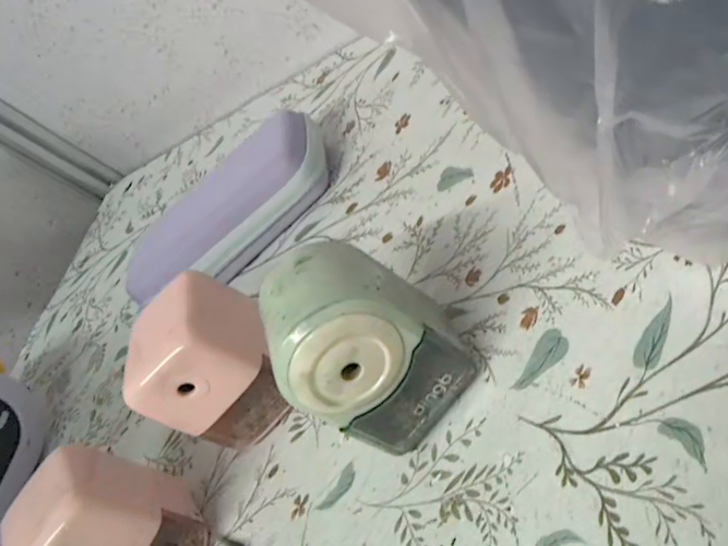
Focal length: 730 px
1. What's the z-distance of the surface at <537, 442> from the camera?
12.9 inches
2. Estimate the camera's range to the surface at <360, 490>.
16.0 inches
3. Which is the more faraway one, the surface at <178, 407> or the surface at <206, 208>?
The surface at <206, 208>
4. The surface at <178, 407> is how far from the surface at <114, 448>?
7.5 inches
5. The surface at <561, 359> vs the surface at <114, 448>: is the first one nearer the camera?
Yes
